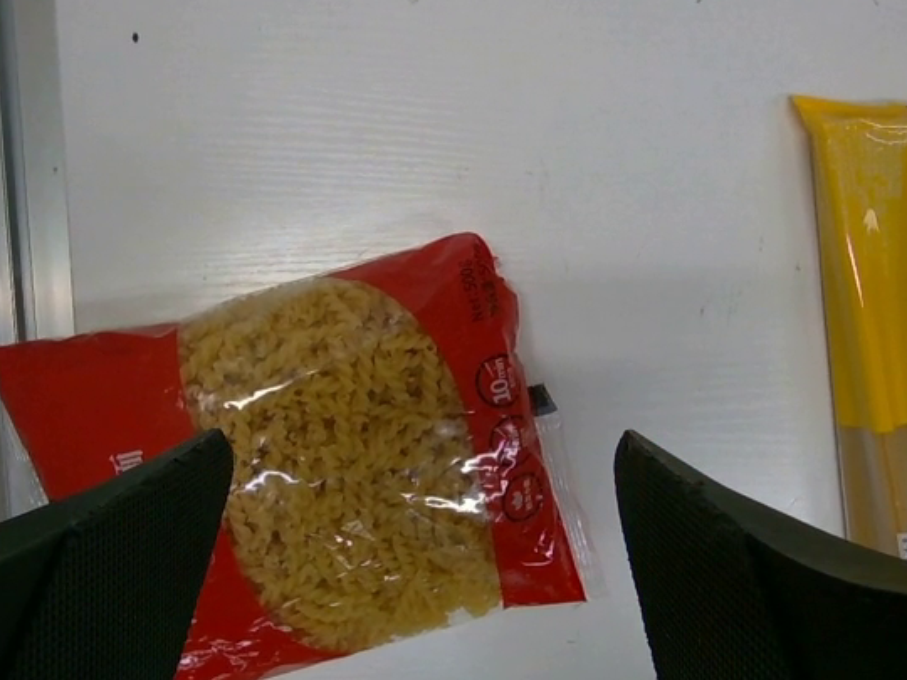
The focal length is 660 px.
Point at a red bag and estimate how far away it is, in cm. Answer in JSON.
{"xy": [390, 512], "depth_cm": 27.1}
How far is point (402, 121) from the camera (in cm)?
29.3
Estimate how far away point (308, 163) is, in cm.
29.2
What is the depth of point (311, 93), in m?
0.290
